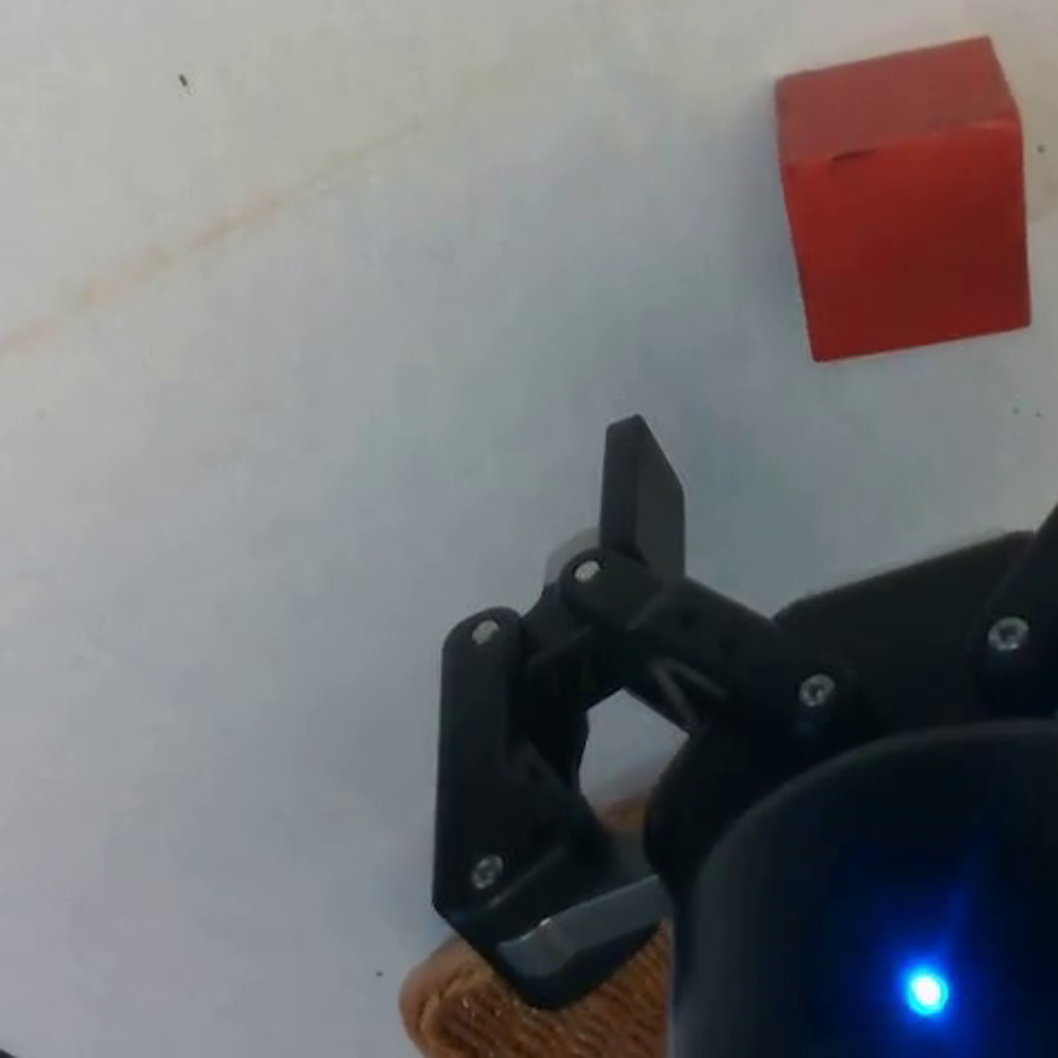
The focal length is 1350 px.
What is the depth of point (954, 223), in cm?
27.6
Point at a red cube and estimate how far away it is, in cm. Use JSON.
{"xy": [903, 154], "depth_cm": 26.7}
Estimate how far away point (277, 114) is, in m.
0.320
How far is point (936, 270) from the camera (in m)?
0.283
